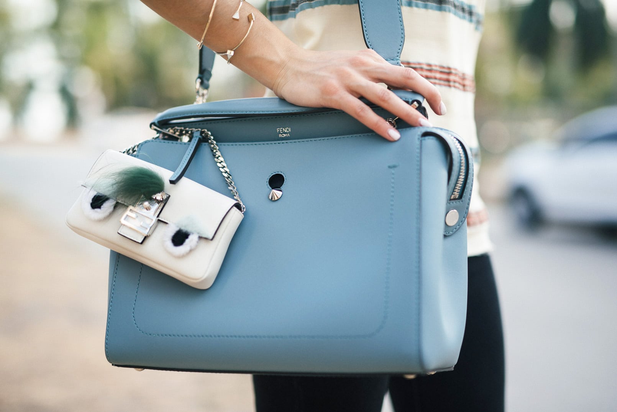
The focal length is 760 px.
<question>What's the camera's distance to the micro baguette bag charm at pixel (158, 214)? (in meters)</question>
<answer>~0.637 m</answer>
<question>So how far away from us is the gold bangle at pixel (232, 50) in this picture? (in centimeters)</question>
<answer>~63.5 cm</answer>
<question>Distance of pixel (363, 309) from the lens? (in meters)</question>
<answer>~0.572 m</answer>
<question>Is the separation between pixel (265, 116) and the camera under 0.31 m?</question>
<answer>no</answer>
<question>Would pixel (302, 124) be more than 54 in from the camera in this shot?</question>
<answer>no</answer>
